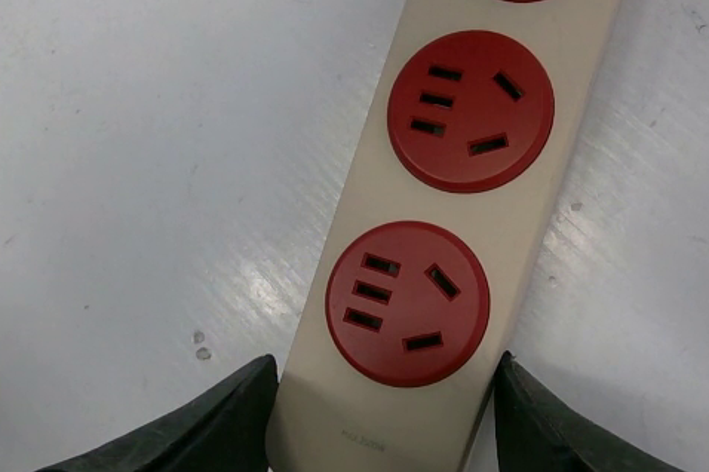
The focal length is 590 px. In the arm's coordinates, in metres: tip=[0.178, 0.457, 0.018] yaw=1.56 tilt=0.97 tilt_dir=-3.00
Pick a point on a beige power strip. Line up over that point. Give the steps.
Beige power strip: pixel (368, 446)
Going straight down, the gripper lands at: (384, 375)
Error right in the image ≈ 0.003 m
Error up in the image ≈ -0.015 m
Image right, in the arm's axes = (cos(yaw), sin(yaw)) = (cos(1.56), sin(1.56)) = (0.011, 1.000)
Image up, in the arm's axes = (-sin(yaw), cos(yaw)) = (-1.000, 0.011)
Move = error right × image right + error up × image up = 0.003 × (0.011, 1.000) + (-0.015) × (-1.000, 0.011) = (0.015, 0.003) m
New position = tip + move = (0.178, 0.457) + (0.015, 0.003) = (0.193, 0.460) m
Length of the move = √(0.015² + 0.003²) = 0.015 m
Lined up before the move (within 0.02 m)? 0.015 < 0.02, so yes
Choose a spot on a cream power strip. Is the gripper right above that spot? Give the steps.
Cream power strip: pixel (467, 141)
Going straight down, the gripper lands at: (384, 375)
Error right in the image ≈ 0.025 m
Error up in the image ≈ 0.050 m
Image right, in the arm's axes = (cos(yaw), sin(yaw)) = (cos(1.56), sin(1.56)) = (0.011, 1.000)
Image up, in the arm's axes = (-sin(yaw), cos(yaw)) = (-1.000, 0.011)
Move = error right × image right + error up × image up = 0.025 × (0.011, 1.000) + 0.050 × (-1.000, 0.011) = (-0.050, 0.026) m
New position = tip + move = (0.178, 0.457) + (-0.050, 0.026) = (0.128, 0.483) m
Length of the move = √((-0.050)² + 0.026²) = 0.056 m
Lined up (within 0.02 m)? 0.056 ≥ 0.02, so no
